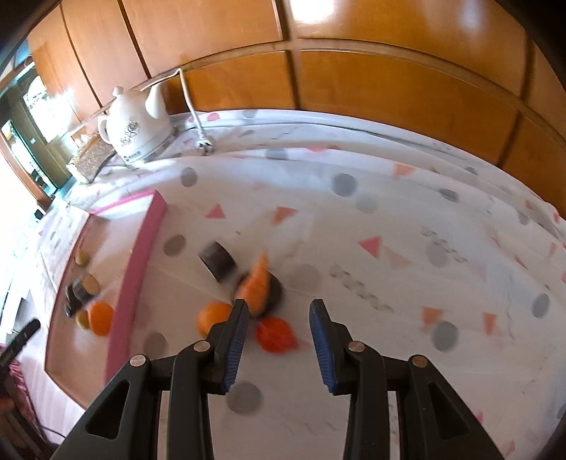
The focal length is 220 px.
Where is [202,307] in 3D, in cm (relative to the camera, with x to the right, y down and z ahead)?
(-7.3, 5.9, 19.5)

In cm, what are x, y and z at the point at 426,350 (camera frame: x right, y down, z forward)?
(13.0, 9.1, 14.3)

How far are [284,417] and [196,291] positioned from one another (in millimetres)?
145

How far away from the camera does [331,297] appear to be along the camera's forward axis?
0.187 meters

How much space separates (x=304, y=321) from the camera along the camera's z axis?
17.9 cm

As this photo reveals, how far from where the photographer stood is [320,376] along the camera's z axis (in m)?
0.151

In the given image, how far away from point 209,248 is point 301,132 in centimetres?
23.7

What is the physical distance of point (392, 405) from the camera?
0.400 feet

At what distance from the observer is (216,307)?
163mm

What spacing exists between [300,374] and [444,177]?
262 millimetres

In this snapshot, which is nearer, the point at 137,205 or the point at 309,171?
the point at 309,171

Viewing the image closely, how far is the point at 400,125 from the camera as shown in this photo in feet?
0.890

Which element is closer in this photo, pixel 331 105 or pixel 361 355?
pixel 361 355

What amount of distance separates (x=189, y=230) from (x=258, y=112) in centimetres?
25.5

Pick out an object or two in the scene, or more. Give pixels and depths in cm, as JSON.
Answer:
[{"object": "pink tray", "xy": [138, 269], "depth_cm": 21.6}, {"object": "table", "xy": [389, 248], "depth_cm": 20.3}, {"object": "dark round fruit", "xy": [274, 291], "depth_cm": 17.7}, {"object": "orange carrot", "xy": [255, 283], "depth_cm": 16.3}]

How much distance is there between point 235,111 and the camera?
36.0 centimetres

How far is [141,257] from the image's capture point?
0.734ft

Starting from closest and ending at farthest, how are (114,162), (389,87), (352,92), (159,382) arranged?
1. (159,382)
2. (389,87)
3. (352,92)
4. (114,162)
